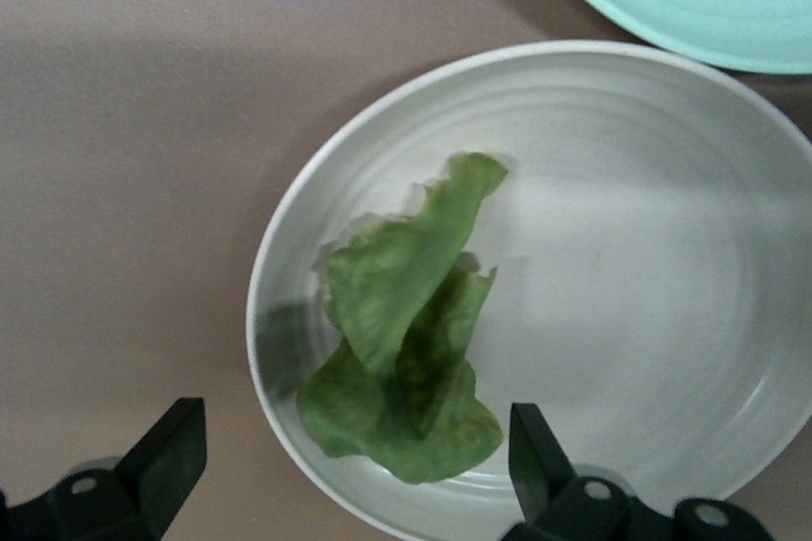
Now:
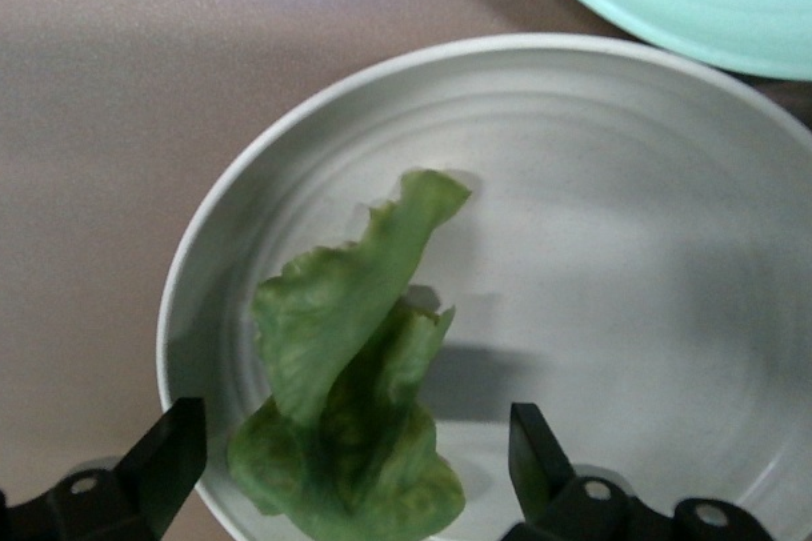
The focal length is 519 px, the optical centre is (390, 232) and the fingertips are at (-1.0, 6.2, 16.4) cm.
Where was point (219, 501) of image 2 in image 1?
[294, 443]
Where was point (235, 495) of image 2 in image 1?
[305, 439]
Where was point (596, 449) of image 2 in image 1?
[611, 390]
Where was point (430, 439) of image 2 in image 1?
[471, 385]
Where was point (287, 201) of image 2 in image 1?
[351, 184]
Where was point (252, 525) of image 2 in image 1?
[320, 465]
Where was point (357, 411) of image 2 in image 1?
[419, 355]
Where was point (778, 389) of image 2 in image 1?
[760, 331]
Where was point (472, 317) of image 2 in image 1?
[509, 277]
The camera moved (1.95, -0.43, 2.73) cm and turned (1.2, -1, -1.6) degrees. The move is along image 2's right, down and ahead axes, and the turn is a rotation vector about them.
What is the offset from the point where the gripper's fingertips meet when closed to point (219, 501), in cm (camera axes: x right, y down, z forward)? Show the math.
In image 1: (294, 443)
Lens distortion: small
With the camera's turn undone = (294, 443) rotated by (-1.2, 1, 1.6) degrees = (297, 452)
Parallax in x = 297 - 219 = 78 px
Pixels from centre = 297 - 390 = -93 px
Depth = (focal length * move right - pixels from centre * move ahead) / parallax = (519 * 1.95 - (-93) * 2.73) / 78 = (1012.05 - (-253.89)) / 78 = 1265.94 / 78 = 16.2 cm
Right of the camera = (x - centre x) * depth / focal length = (219 - 390) * 16.2 / 519 = -5.3 cm
Down from the camera = (y - centre y) * depth / focal length = (501 - 232) * 16.2 / 519 = 8.4 cm
Offset = (right, down, depth) - fingertips = (-5.3, 8.4, 16.2) - (-1.0, 6.2, 16.4) = (-4.3, 2.2, -0.2) cm
Is that point where the fingertips would close? no
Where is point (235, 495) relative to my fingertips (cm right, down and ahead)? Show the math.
In image 1: (305, 439)
Lens distortion: small
With the camera's turn undone = (305, 439) rotated by (-1.2, 1, 1.6) degrees = (308, 449)
Parallax in x = 308 - 235 = 73 px
Pixels from centre = 308 - 390 = -82 px
Depth = (focal length * move right - pixels from centre * move ahead) / parallax = (519 * 1.95 - (-82) * 2.73) / 73 = (1012.05 - (-223.86)) / 73 = 1235.91 / 73 = 16.9 cm
Right of the camera = (x - centre x) * depth / focal length = (235 - 390) * 16.9 / 519 = -5.0 cm
Down from the camera = (y - centre y) * depth / focal length = (495 - 232) * 16.9 / 519 = 8.6 cm
Offset = (right, down, depth) - fingertips = (-5.0, 8.6, 16.9) - (-1.0, 6.2, 16.4) = (-4.0, 2.4, 0.5) cm
Is that point where the fingertips would close? no
